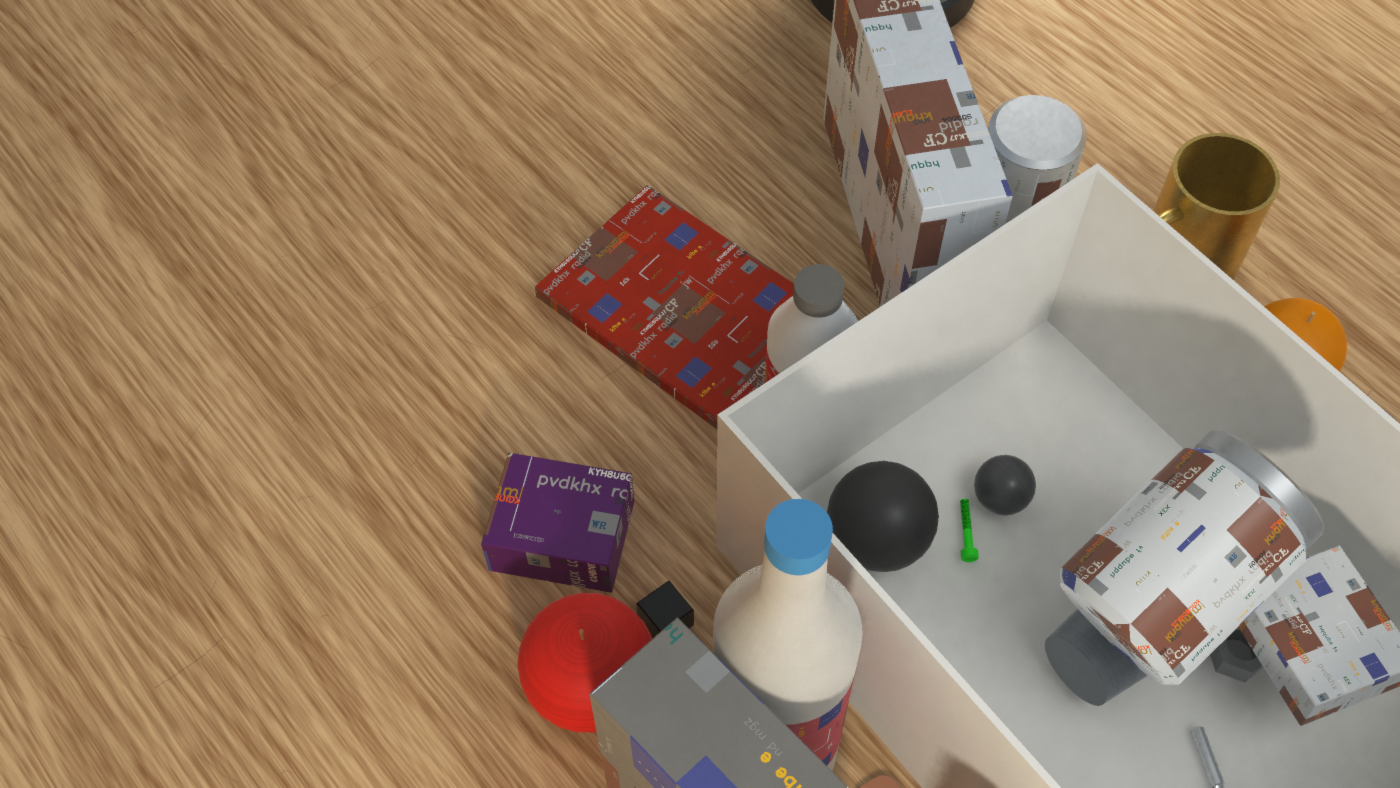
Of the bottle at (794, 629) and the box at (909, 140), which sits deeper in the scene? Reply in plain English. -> Between the bottle at (794, 629) and the box at (909, 140), the one lying at greater depth is the box.
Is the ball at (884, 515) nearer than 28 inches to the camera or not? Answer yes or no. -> no
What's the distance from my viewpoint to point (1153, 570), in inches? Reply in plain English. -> The distance between the lens and point (1153, 570) is 32 inches.
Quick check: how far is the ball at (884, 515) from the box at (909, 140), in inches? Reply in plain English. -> In the real scene, the ball at (884, 515) and the box at (909, 140) are separated by 9 inches, point to point.
